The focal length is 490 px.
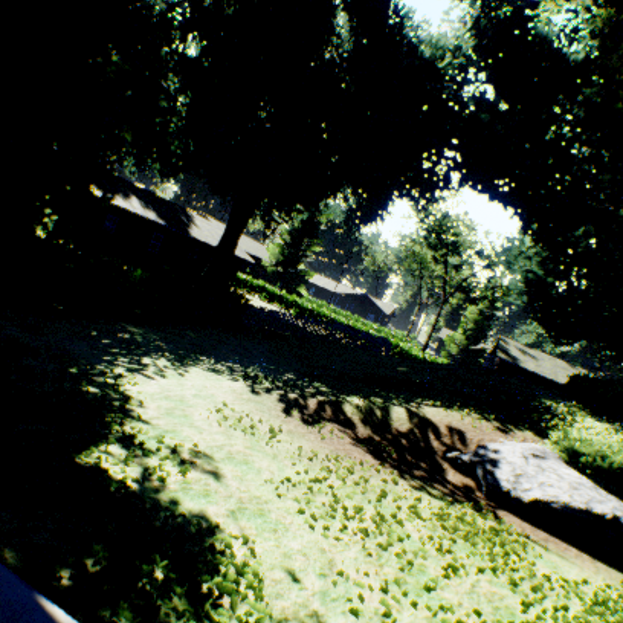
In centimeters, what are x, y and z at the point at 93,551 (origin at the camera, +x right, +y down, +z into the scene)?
(-178, 197, 375)

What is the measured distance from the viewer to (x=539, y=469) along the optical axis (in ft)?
37.2

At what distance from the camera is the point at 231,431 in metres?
8.14

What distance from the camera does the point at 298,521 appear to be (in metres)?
6.00

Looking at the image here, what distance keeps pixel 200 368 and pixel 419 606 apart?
8.47 m

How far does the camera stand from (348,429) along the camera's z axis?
37.6ft

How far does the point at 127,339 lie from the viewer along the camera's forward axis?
14.5 metres

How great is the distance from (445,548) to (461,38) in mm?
33066

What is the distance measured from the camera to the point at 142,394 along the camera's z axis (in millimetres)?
8648

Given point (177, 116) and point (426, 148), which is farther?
point (177, 116)

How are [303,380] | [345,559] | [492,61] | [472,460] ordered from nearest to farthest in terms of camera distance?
[345,559], [472,460], [303,380], [492,61]

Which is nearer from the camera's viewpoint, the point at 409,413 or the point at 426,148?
the point at 409,413

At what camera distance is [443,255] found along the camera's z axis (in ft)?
212

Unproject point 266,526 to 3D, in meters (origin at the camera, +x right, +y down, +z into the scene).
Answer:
(-0.54, 2.56, 5.55)

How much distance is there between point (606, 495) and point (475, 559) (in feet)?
18.6

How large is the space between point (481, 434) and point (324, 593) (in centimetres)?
949

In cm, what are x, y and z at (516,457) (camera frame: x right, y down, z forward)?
(491, 356, 1170)

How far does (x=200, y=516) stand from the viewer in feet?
16.8

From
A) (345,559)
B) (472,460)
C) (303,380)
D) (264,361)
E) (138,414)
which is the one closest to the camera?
(345,559)

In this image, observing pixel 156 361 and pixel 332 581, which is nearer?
pixel 332 581

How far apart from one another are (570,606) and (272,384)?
25.9 feet

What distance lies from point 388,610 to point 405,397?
1029cm

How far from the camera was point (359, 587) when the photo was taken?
5098 mm
